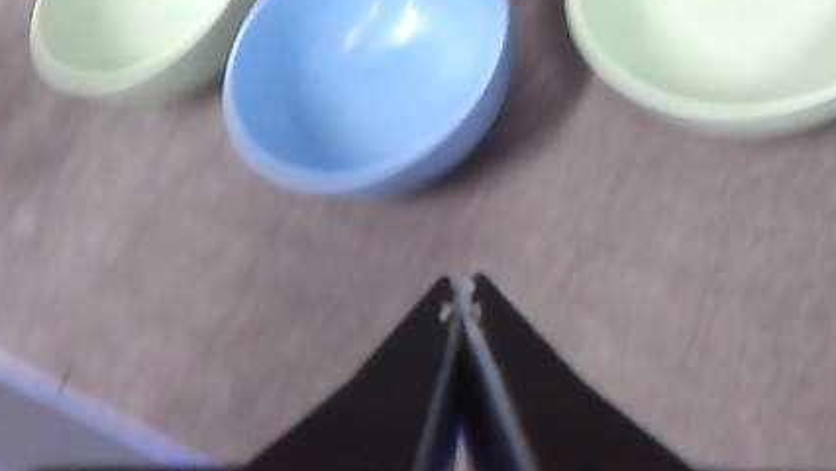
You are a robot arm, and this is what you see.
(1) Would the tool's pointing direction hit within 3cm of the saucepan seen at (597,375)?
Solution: Not found.
